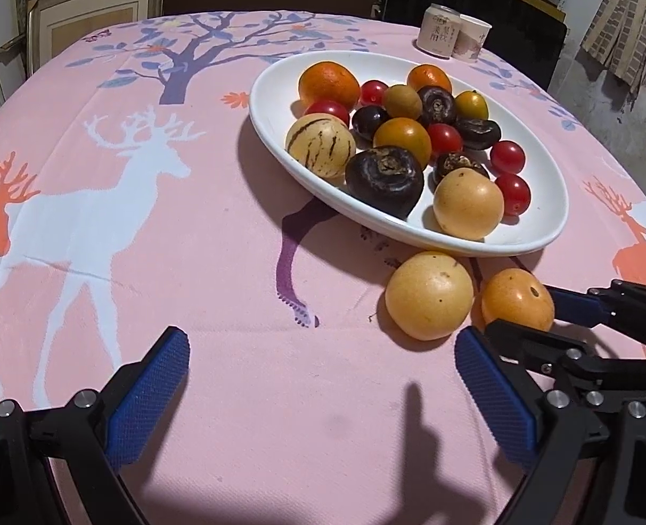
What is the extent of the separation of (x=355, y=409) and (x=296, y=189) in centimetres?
13.2

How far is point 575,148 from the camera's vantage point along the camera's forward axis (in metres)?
0.34

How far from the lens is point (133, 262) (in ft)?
0.49

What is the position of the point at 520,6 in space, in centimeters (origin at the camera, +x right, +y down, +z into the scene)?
(90.8, -113.4, 93.1)

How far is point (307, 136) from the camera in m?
0.17

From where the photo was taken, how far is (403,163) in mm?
168

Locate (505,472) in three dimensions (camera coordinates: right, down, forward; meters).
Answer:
(0.086, 0.101, 0.114)

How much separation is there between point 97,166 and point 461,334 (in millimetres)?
237

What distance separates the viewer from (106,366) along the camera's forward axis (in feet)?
0.38

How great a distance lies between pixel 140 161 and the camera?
0.629 ft

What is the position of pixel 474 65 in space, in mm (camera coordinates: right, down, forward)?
(277, -351, 469)

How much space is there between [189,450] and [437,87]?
1.005ft

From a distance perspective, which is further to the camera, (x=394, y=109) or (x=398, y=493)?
(x=394, y=109)

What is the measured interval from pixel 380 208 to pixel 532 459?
0.13 metres

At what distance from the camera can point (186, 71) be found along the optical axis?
0.28 metres

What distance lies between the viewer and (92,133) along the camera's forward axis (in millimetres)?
200

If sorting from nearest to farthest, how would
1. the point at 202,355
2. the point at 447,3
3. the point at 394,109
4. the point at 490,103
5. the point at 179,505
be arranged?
1. the point at 179,505
2. the point at 202,355
3. the point at 394,109
4. the point at 490,103
5. the point at 447,3

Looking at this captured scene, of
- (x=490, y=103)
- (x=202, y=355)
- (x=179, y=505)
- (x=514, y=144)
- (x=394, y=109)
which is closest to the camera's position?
(x=179, y=505)

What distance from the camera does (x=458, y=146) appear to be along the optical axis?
0.711 ft

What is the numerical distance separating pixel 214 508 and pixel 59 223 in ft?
0.57

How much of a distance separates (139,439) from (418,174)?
171 mm

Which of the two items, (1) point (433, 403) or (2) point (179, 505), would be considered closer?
(2) point (179, 505)

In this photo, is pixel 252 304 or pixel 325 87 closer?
pixel 252 304
